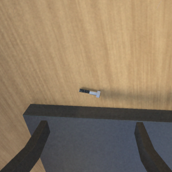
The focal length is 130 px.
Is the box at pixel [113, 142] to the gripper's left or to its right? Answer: right
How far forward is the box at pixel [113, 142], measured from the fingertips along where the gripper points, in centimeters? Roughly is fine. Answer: 3cm
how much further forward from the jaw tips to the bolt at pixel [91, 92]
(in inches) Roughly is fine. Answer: 2in
